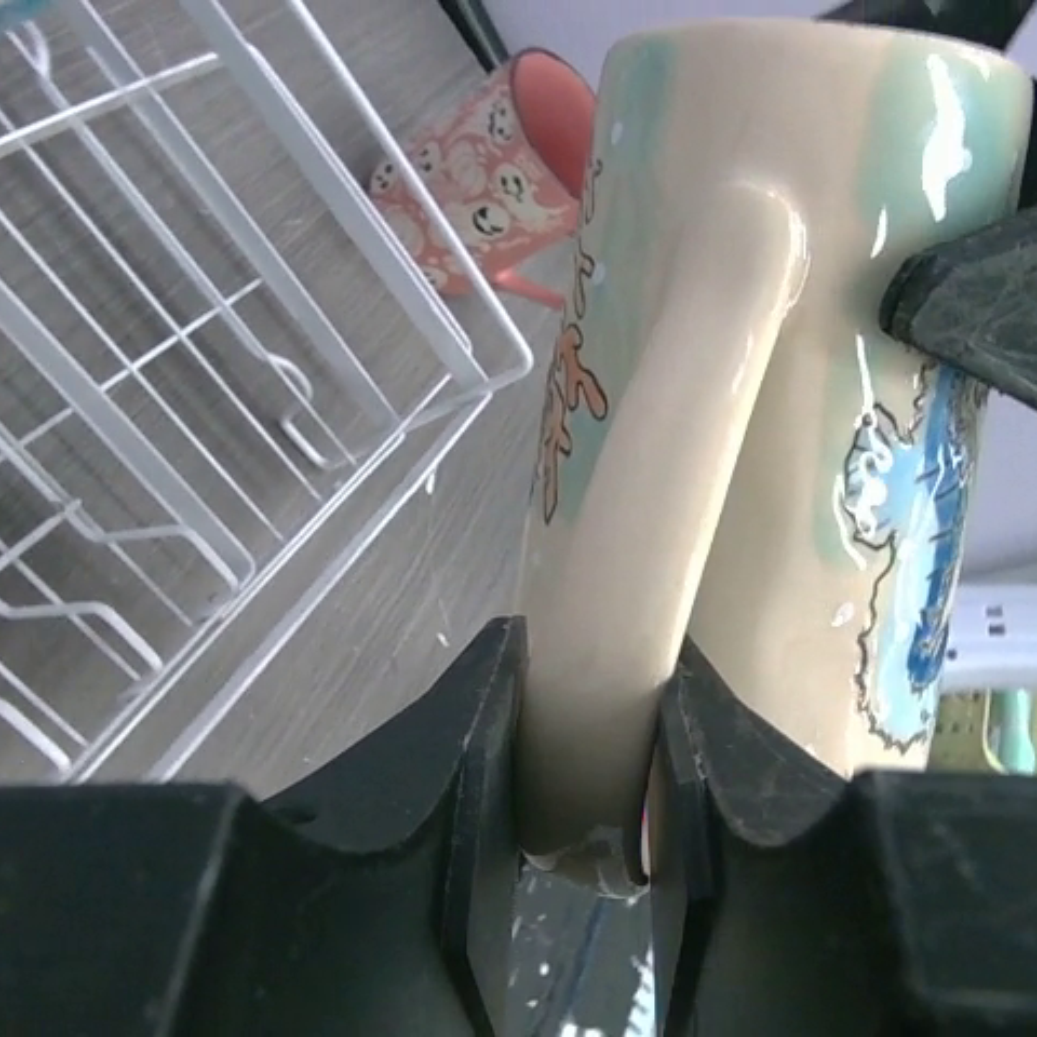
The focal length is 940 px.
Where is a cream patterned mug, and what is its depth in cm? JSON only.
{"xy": [711, 322], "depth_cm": 12.8}
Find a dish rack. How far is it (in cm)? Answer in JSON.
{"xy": [57, 426], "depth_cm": 35.3}
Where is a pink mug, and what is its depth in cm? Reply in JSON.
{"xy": [495, 156], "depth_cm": 45.5}
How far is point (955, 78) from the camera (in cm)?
13.9
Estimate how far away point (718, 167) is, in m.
0.144
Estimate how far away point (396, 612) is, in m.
0.459
